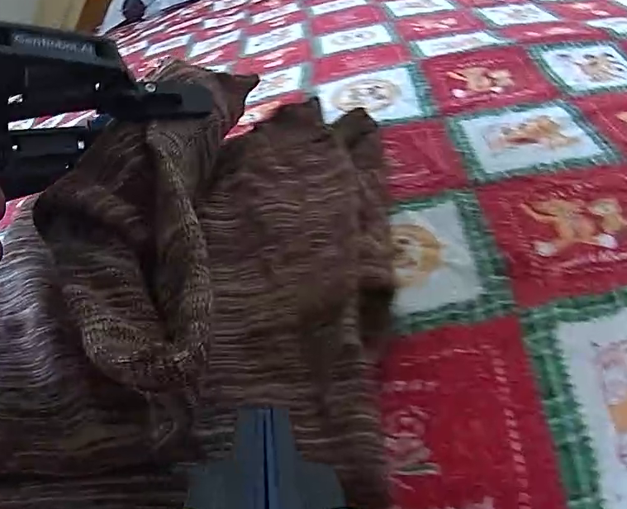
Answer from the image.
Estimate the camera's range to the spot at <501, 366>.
roughly 15.1 cm
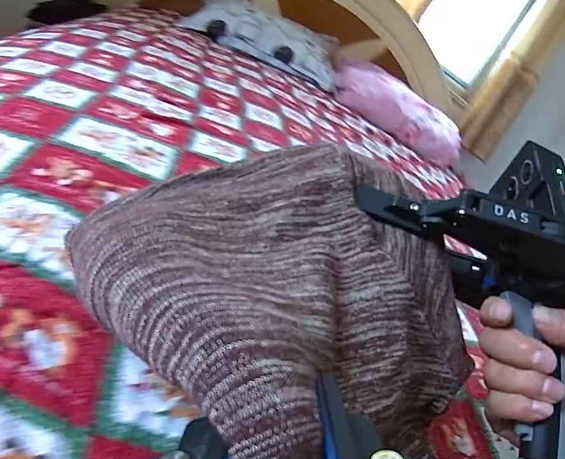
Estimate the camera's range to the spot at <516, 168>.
roughly 25.2 cm
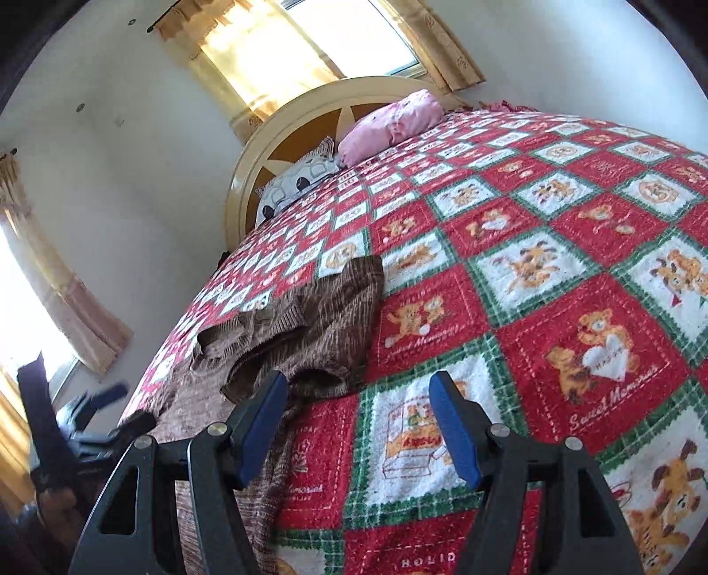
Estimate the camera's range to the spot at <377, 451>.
roughly 12.6 cm
